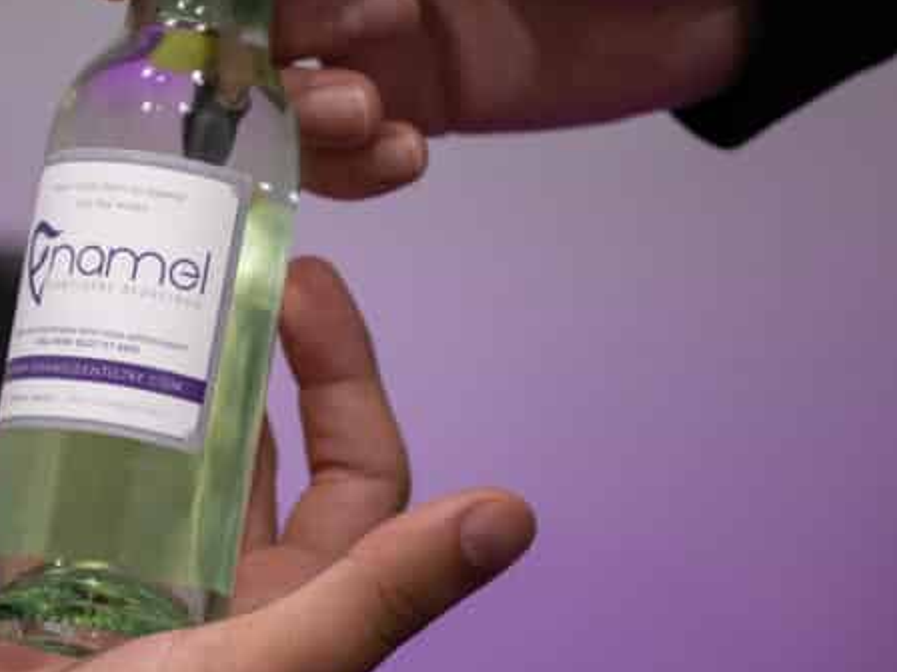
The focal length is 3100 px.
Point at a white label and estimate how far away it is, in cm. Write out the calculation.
Pixel: (123, 295)
Opposite edges: (91, 431), (159, 157)
Apparent size = sqrt((159 - 91)**2 + (431 - 157)**2) = 282 px
True size ~ 5.6 cm
Depth = focal length * true size / apparent size = 3100 * 5.6 / 282 = 61.6 cm
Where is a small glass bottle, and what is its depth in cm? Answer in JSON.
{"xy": [153, 259], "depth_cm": 61.5}
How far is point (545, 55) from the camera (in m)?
0.762
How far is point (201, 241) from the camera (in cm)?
61.9
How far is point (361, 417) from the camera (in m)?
0.726
